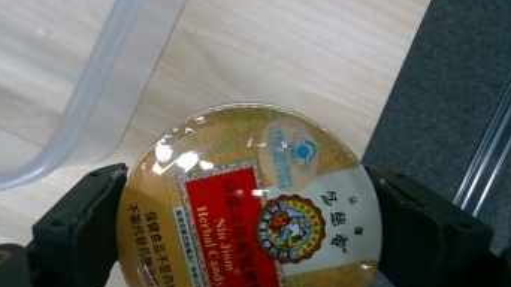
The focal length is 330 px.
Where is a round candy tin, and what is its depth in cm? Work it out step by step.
Pixel: (251, 229)
Edges: (118, 223), (380, 223)
Size in the image = 380 - 118 = 262 px
True size ~ 6.1 cm
Distance = focal length * true size / size in the image = 330 * 6.1 / 262 = 7.7 cm
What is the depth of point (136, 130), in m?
0.214
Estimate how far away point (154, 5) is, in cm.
21.2
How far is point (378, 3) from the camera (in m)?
0.221
